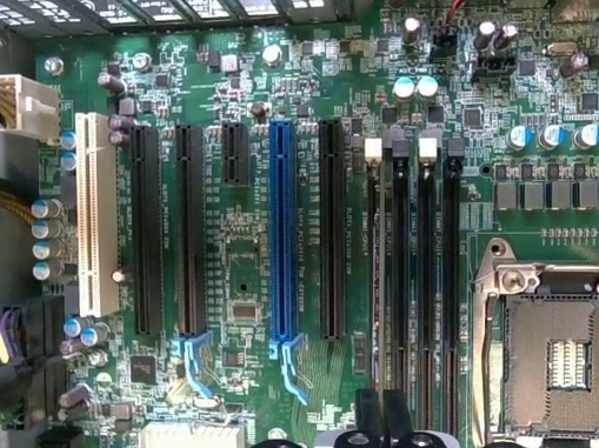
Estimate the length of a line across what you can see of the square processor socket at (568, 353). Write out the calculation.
Actual size ≈ 5.6 cm
Edge pixels: (567, 434), (569, 297)
Size in the image = √((569 − 567)² + (434 − 297)²) = 137 px
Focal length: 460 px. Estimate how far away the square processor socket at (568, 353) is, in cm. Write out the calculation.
Distance from the camera = focal length × actual size ÷ size in the image = 460 × 5.6 ÷ 137 = 18.8 cm
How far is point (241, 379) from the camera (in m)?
0.203
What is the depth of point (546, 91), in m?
0.186
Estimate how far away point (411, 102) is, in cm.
19.2
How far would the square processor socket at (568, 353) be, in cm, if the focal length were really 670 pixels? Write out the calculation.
Distance from the camera = focal length × actual size ÷ size in the image = 670 × 5.6 ÷ 137 = 27.4 cm
